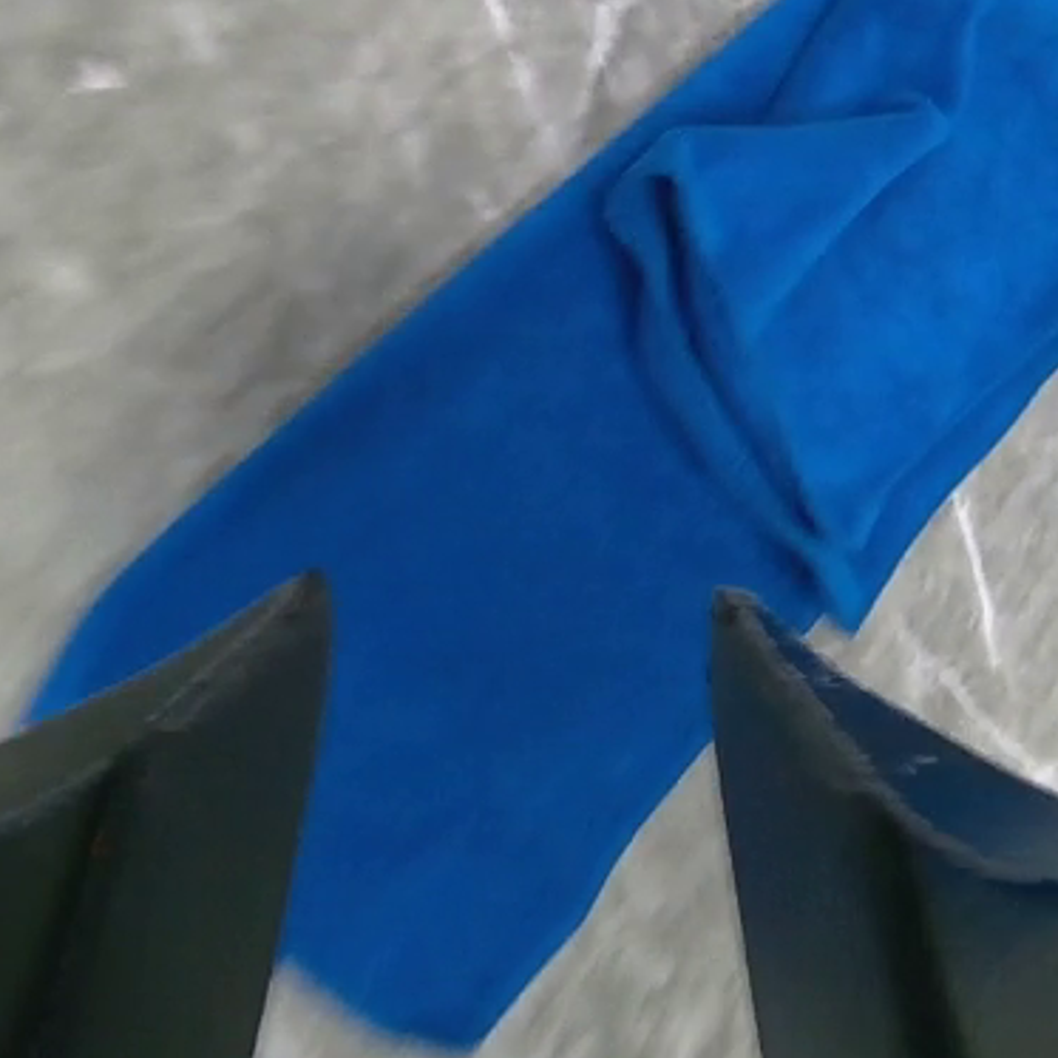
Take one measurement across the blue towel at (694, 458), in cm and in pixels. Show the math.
Actual size ~ 15.4 cm
Edge pixels: (482, 257), (861, 616)
Apparent size = sqrt((861 - 482)**2 + (616 - 257)**2) = 522 px
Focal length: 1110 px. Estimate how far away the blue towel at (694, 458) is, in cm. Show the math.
Distance from the camera = focal length * actual size / apparent size = 1110 * 15.4 / 522 = 32.7 cm
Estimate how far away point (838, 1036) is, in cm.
8.1
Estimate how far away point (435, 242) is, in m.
0.288
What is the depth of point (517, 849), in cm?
29.9
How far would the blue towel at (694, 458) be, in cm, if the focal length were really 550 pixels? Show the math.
Distance from the camera = focal length * actual size / apparent size = 550 * 15.4 / 522 = 16.2 cm
